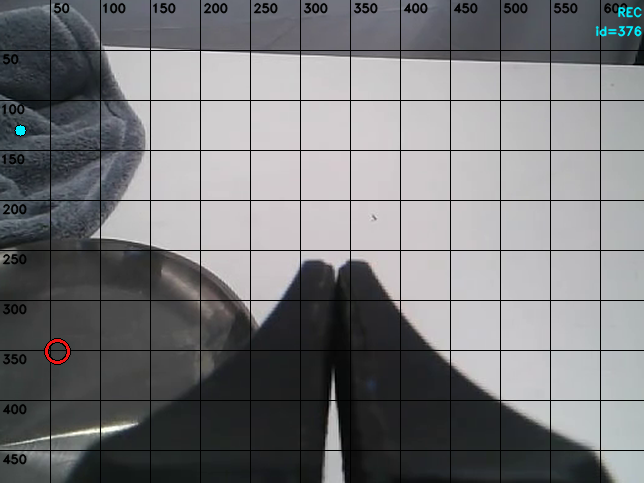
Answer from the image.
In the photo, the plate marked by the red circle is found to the left of the gripper.
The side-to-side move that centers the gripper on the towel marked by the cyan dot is 22.3 cm left.
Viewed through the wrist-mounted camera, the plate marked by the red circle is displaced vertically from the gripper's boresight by 12.4 cm down.
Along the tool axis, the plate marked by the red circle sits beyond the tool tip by 16.0 cm.
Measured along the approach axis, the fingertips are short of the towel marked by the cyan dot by 33.3 cm.
